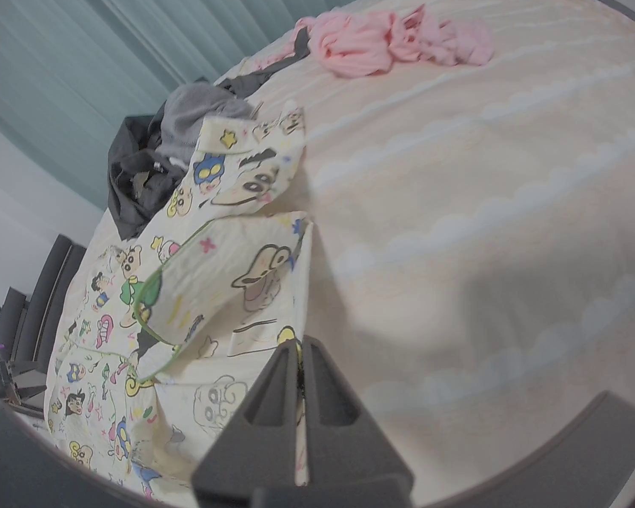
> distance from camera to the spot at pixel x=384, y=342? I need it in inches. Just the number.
4.2
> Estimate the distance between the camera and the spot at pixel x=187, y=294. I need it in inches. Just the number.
4.1
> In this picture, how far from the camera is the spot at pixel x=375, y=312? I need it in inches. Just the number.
4.5
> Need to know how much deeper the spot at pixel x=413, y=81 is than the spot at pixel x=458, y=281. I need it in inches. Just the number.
3.1
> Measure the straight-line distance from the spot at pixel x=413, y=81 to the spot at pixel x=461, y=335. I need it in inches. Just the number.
9.2
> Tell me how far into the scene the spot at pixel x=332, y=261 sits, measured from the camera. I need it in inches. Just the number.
5.3
